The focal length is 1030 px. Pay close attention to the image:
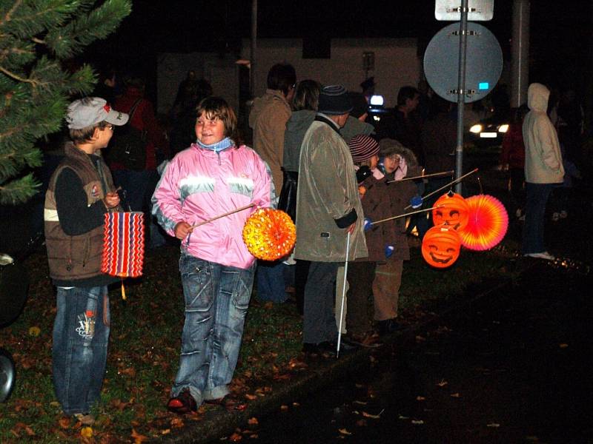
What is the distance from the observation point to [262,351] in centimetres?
845

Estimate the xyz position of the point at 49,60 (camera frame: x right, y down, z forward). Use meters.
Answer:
(-1.14, -0.75, 4.75)

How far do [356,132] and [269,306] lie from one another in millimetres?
2200

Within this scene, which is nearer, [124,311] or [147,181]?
[124,311]

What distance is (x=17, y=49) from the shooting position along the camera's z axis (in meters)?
4.62

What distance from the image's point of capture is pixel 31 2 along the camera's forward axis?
4410mm

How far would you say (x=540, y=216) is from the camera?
44.4 ft

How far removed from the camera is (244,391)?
7.40m

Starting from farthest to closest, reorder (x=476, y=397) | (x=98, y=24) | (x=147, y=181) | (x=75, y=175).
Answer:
(x=147, y=181) > (x=476, y=397) > (x=75, y=175) > (x=98, y=24)

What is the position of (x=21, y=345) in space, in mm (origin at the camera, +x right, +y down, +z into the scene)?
(-2274, 1022, 8539)

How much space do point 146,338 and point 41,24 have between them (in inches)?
186

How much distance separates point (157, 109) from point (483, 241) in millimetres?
45454

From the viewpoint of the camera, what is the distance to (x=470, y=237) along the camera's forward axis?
9523 millimetres

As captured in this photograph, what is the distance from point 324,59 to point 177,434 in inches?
2098

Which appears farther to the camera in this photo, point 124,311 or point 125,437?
point 124,311

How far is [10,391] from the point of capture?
265 inches

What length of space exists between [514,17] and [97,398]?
12.9 metres

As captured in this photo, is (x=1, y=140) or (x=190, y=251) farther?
(x=190, y=251)

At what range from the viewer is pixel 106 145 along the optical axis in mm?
6438

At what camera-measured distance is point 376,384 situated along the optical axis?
7.95 m

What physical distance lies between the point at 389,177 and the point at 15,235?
7.67 m

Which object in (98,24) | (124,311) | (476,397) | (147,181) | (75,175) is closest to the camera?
(98,24)

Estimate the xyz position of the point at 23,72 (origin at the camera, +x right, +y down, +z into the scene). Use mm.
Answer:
(-1269, -694, 4789)
